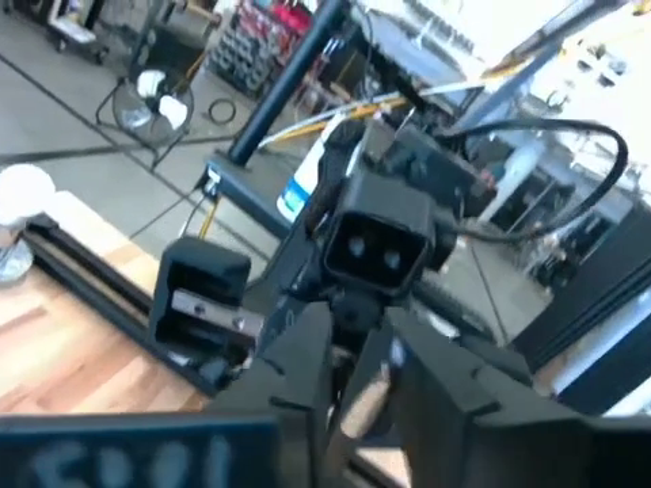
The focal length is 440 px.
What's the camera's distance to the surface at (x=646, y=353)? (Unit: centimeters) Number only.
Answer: 44.8
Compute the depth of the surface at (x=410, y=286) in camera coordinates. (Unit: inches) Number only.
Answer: 8.6
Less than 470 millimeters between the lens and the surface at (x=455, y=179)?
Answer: yep
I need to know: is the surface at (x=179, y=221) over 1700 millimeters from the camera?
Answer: yep
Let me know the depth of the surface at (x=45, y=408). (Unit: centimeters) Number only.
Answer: 45.1
